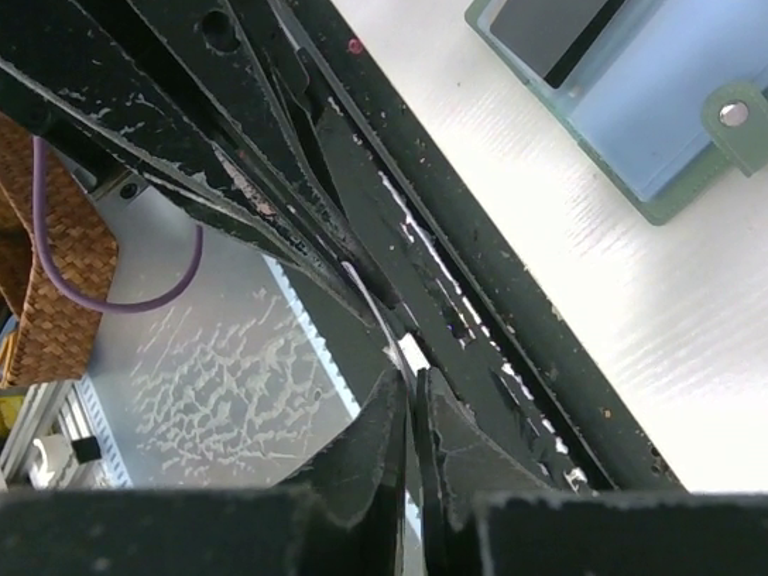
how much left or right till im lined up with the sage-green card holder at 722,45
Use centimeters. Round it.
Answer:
13 to the right
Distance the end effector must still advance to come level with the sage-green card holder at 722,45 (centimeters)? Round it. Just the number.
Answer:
16
